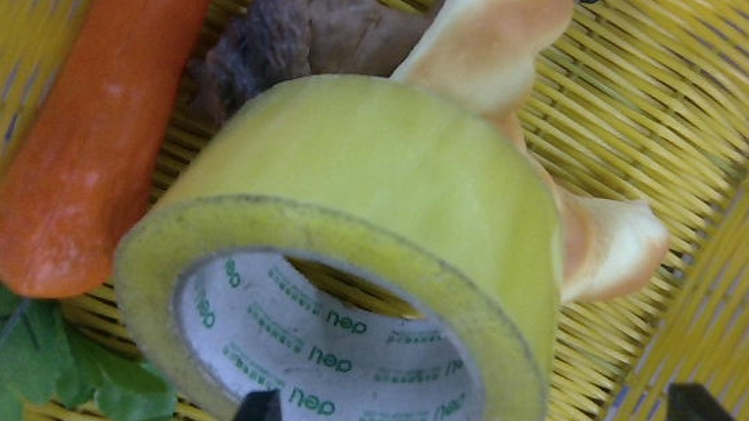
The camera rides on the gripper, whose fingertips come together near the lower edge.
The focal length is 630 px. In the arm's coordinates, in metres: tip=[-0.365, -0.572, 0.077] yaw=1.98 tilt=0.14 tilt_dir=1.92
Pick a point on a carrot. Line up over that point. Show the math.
Carrot: pixel (74, 187)
Spot straight below the gripper: (470, 401)
Error right in the image ≈ -0.104 m
Error up in the image ≈ 0.054 m
Image right, in the arm's axes = (cos(yaw), sin(yaw)) = (cos(1.98), sin(1.98)) = (-0.398, 0.917)
Image up, in the arm's axes = (-sin(yaw), cos(yaw)) = (-0.917, -0.398)
Move = error right × image right + error up × image up = -0.104 × (-0.398, 0.917) + 0.054 × (-0.917, -0.398) = (-0.008, -0.117) m
Goal = tip + move = (-0.365, -0.572) + (-0.008, -0.117) = (-0.373, -0.689) m
Distance to move = √((-0.008)² + (-0.117)²) = 0.117 m
Lined up before the move (within 0.02 m)? 0.117 ≥ 0.02, so no
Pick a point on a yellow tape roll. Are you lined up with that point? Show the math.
Yellow tape roll: pixel (353, 255)
Spot straight below the gripper: (470, 401)
Error right in the image ≈ -0.028 m
Error up in the image ≈ 0.045 m
Image right, in the arm's axes = (cos(yaw), sin(yaw)) = (cos(1.98), sin(1.98)) = (-0.398, 0.917)
Image up, in the arm's axes = (-sin(yaw), cos(yaw)) = (-0.917, -0.398)
Move = error right × image right + error up × image up = -0.028 × (-0.398, 0.917) + 0.045 × (-0.917, -0.398) = (-0.030, -0.044) m
Goal = tip + move = (-0.365, -0.572) + (-0.030, -0.044) = (-0.395, -0.616) m
Distance to move = √((-0.030)² + (-0.044)²) = 0.053 m
Lined up (within 0.02 m)? 0.053 ≥ 0.02, so no
